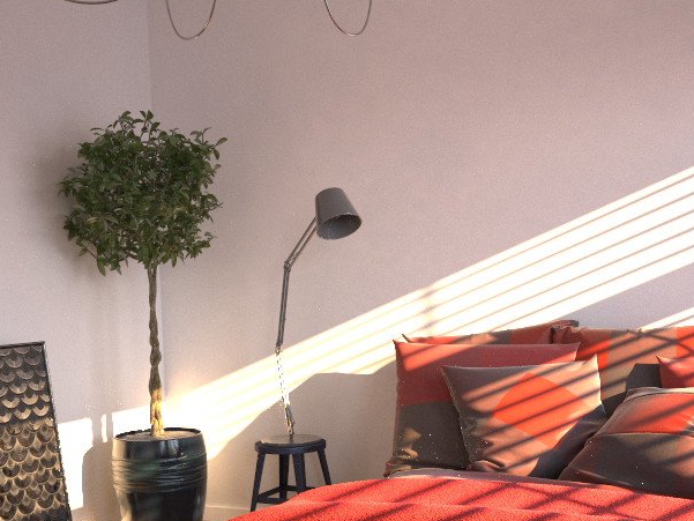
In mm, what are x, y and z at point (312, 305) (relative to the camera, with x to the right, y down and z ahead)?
(-169, 220, 4972)

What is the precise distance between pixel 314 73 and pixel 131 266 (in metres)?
1.32

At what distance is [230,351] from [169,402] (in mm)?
478

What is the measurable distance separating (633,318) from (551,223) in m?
0.53

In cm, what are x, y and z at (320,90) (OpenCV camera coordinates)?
(-13, -80, 495)

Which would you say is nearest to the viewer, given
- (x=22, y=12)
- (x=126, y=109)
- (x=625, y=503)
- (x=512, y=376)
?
(x=625, y=503)

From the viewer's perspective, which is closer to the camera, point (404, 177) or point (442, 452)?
point (442, 452)

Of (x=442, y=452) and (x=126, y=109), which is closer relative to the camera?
(x=442, y=452)

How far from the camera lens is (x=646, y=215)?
4286 mm

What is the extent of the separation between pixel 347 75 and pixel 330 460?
1.84 m

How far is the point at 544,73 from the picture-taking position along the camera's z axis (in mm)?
4477

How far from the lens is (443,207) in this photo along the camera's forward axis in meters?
4.68

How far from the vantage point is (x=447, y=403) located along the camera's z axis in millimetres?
3922

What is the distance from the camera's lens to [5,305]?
4365 mm

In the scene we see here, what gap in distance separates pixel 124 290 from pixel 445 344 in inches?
70.4

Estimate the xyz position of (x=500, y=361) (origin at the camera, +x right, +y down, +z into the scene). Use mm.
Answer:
(605, 397, 4021)

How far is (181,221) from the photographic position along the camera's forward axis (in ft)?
15.3

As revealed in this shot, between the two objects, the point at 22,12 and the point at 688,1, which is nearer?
the point at 688,1

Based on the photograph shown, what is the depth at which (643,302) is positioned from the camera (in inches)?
169

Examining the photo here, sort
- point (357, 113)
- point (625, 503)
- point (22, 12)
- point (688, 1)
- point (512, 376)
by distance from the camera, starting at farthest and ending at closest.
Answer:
point (357, 113), point (22, 12), point (688, 1), point (512, 376), point (625, 503)

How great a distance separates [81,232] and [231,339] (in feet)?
3.05

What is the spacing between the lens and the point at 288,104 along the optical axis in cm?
503

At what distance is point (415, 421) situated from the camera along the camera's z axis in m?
3.94
